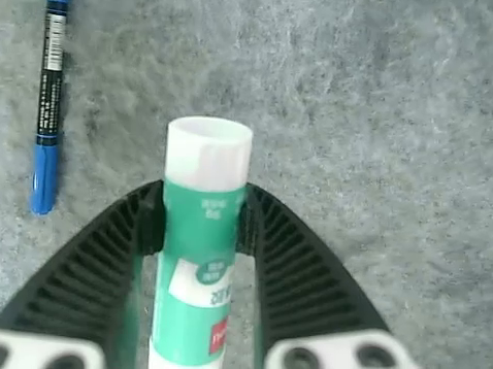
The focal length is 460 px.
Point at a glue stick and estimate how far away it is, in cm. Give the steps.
Location: (196, 245)
Endpoints: (164, 241), (235, 247)
Size in the image = √((235 - 164)² + (247 - 241)²) = 71 px
True size ≈ 1.9 cm
Depth = focal length · true size / size in the image = 460 · 1.9 / 71 = 12.3 cm
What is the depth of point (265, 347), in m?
0.080
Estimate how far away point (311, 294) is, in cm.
9.1
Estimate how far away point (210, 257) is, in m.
0.119
